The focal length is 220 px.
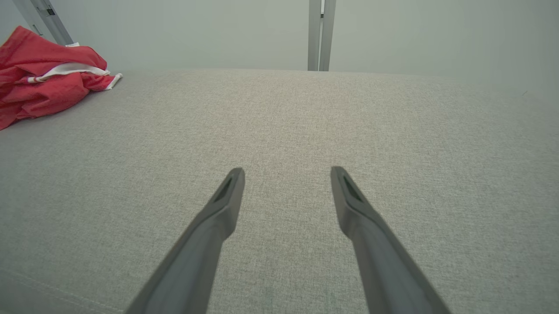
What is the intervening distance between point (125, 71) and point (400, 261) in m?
0.677

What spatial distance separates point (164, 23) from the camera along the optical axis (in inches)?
29.35

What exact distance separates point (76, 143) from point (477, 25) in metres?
0.981

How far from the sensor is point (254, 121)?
12.54 inches

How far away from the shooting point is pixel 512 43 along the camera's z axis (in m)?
0.587

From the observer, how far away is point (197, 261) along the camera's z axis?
0.062 m

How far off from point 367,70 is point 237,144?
0.641 m

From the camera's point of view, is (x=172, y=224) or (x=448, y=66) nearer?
(x=172, y=224)

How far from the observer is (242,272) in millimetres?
189

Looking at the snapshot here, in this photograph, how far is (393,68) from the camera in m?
0.713

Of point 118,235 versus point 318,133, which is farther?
point 318,133

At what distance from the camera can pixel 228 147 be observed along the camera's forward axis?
28.1 cm

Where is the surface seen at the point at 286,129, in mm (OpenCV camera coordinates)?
(10, -37, 301)

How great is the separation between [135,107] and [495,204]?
518 mm

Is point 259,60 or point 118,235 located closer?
point 118,235

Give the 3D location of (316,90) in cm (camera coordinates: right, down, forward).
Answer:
(6.8, -11.8, 38.5)

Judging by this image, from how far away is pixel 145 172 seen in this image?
0.861 feet
